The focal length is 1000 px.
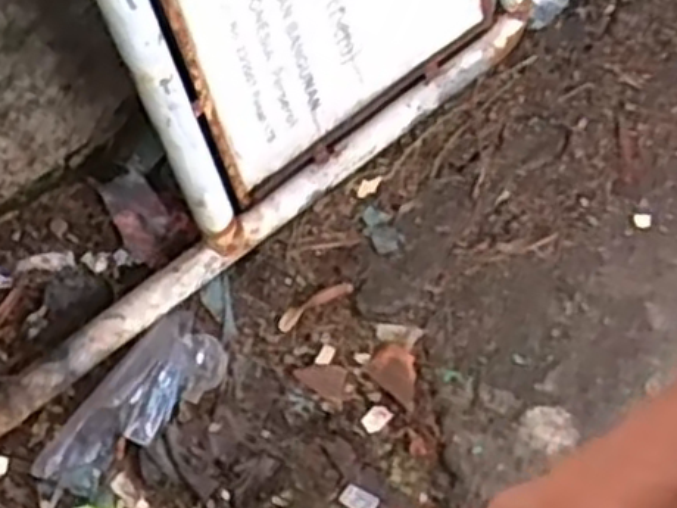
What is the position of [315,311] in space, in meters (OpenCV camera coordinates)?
(-0.035, 0.083, 1.483)

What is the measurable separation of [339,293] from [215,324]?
187 millimetres

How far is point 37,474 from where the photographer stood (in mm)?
1385

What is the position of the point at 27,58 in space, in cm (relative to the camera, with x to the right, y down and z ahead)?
(-41.2, -25.8, 128.7)

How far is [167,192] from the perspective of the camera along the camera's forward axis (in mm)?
1506

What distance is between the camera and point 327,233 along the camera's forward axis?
1511 millimetres

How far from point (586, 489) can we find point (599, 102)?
1.29 meters

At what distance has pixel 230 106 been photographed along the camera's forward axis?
4.383ft

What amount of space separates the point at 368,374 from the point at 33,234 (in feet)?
1.78

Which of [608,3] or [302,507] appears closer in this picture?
[302,507]

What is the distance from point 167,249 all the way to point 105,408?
26.1 cm

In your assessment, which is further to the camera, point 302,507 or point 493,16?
point 493,16

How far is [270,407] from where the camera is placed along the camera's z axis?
144.6 centimetres

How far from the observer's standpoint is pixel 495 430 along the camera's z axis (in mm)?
1416

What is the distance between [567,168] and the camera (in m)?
1.58

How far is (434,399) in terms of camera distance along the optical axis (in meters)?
1.44

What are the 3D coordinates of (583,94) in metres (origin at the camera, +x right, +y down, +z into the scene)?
(0.398, -0.260, 1.627)

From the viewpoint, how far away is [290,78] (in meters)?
1.39

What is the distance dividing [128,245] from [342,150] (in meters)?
0.35

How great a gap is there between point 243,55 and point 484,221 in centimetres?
46.6
